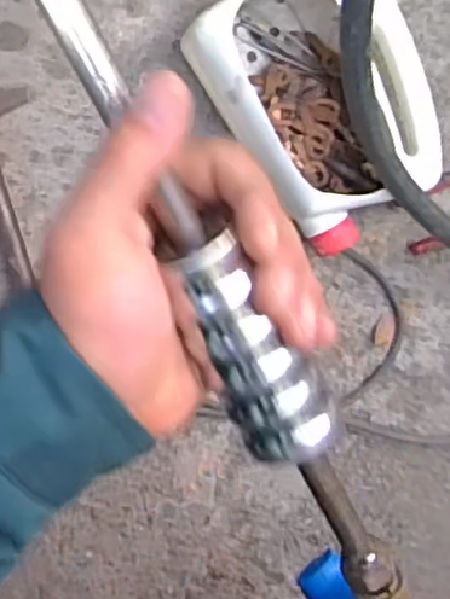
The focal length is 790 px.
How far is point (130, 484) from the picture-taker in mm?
726

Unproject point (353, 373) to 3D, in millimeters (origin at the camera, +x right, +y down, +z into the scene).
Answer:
(121, 70, 758)

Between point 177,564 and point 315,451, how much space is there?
0.46 meters

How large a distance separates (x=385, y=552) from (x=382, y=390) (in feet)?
1.31

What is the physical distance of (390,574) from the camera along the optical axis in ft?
1.23

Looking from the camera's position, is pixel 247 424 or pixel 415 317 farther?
pixel 415 317

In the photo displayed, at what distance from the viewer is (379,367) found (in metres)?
0.76

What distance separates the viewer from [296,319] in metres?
0.29

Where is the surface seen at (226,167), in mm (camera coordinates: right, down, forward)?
(1, -48, 285)

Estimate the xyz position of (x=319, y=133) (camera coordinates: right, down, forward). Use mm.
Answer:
(85, -150, 706)

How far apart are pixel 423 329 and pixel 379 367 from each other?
0.06m

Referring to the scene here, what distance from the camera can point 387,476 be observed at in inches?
30.75

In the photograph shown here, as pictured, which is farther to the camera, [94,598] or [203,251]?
[94,598]

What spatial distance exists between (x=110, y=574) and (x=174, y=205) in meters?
0.53

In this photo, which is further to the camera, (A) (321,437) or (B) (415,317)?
(B) (415,317)

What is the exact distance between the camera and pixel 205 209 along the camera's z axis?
29.6 centimetres

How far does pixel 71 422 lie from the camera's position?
0.27 m

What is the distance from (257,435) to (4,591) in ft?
1.60

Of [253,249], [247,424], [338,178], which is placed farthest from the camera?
[338,178]

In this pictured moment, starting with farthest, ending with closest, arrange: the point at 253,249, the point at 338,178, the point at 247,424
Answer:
the point at 338,178 → the point at 247,424 → the point at 253,249

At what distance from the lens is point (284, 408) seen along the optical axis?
0.32 m

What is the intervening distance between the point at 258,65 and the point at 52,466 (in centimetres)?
51.6

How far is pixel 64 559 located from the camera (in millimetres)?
723
